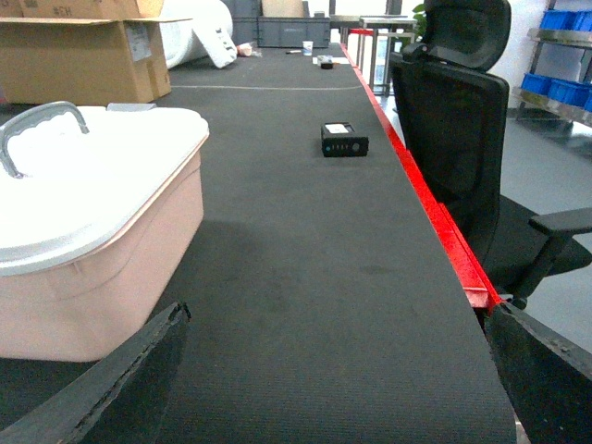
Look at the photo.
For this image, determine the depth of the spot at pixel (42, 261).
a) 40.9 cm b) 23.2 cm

b

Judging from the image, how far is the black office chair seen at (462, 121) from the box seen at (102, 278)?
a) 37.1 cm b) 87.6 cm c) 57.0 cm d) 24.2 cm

b

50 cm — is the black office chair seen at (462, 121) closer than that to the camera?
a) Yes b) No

b

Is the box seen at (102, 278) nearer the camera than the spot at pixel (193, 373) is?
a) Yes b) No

a

